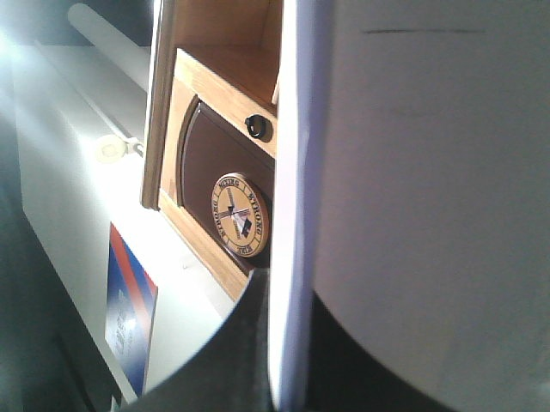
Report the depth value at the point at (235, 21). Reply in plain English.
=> Maybe 102.5 cm.
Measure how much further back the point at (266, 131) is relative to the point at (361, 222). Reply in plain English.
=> Roughly 63.1 cm farther from the camera.
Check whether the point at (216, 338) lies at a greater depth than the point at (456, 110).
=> No.
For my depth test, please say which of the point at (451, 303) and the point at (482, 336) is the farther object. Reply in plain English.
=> The more distant is the point at (482, 336).
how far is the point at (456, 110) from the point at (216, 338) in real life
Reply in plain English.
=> Around 13.0 cm.
